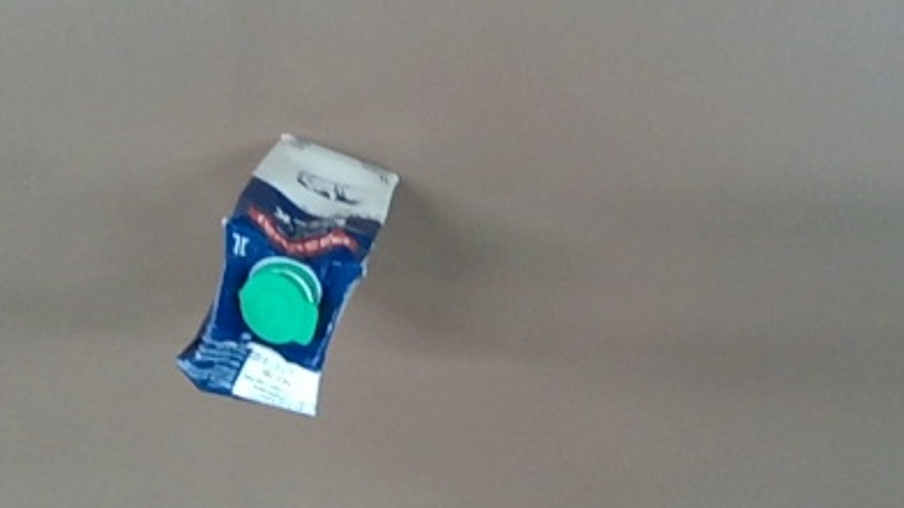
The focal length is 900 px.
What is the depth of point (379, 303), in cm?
57.9
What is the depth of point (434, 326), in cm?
58.5
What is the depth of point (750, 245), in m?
0.569
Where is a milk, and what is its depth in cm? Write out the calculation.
Position in the image: (280, 308)
Opposite edges: (227, 255), (347, 298)
Size in the image = √((347 − 227)² + (298 − 255)²) = 127 px
Actual size ≈ 5.3 cm
Depth = focal length × actual size ÷ size in the image = 900 × 5.3 ÷ 127 = 37.6 cm
